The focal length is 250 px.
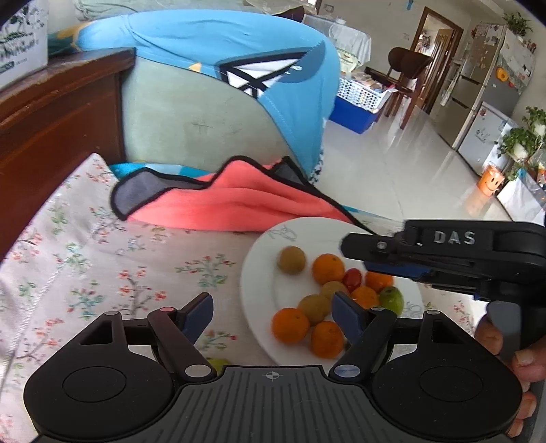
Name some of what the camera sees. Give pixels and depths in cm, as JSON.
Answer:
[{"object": "plate", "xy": [259, 272], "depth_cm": 24.0}]

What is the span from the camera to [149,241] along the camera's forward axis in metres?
0.251

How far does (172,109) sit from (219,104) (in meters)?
0.075

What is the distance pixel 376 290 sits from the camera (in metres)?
0.246

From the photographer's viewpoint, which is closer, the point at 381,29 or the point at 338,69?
the point at 338,69

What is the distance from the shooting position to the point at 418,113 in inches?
117.88

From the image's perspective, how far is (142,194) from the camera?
0.271m

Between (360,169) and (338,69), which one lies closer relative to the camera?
(338,69)

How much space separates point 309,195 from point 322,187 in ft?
2.353

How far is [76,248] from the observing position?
219 mm

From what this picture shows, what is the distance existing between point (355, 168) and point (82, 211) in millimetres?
1179

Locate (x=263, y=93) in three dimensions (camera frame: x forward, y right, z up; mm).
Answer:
(282, -13, 177)

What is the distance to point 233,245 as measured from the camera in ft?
0.909

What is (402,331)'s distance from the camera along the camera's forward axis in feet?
0.253

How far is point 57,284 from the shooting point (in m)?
0.186

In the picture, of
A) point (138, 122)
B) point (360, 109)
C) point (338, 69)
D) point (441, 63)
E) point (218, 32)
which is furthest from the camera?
point (441, 63)

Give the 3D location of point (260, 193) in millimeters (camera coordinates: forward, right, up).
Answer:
(292, -16, 49)

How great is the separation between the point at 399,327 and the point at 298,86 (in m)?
0.290
